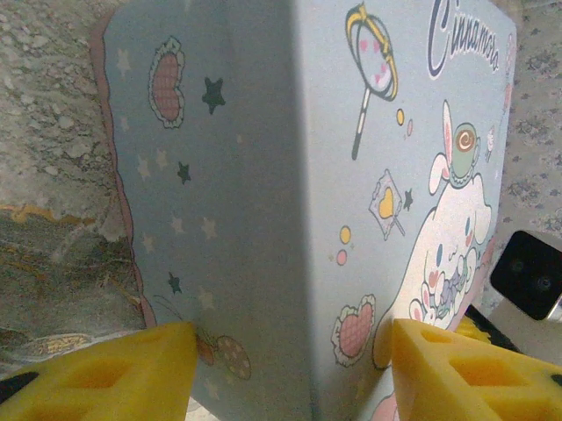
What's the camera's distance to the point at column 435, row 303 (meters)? 0.119
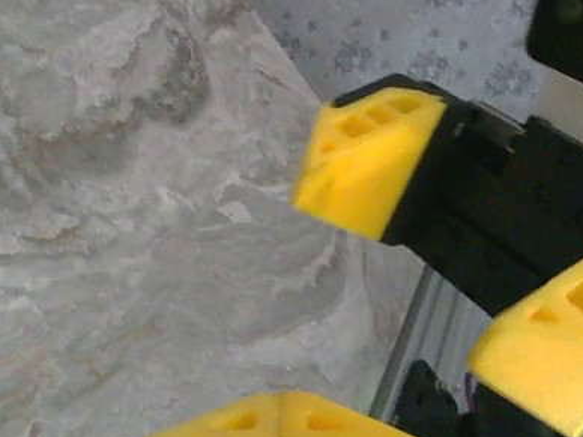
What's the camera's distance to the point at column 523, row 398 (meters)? 0.138
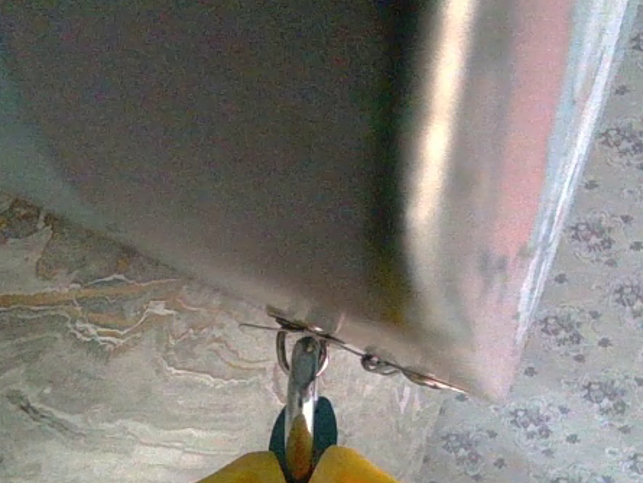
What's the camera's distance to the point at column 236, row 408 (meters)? 0.179
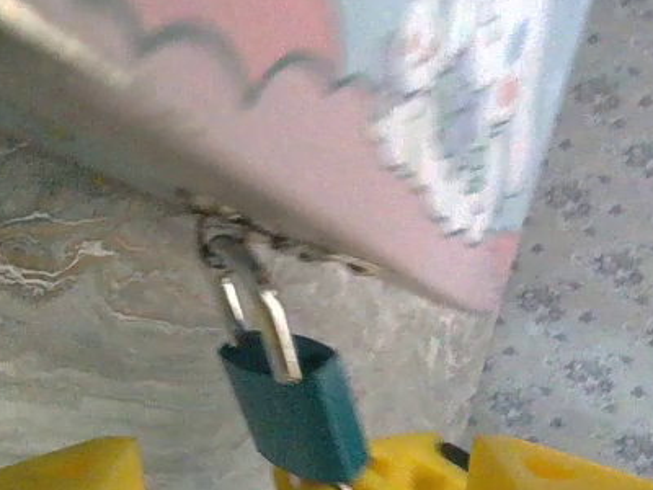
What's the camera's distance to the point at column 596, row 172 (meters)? 0.684
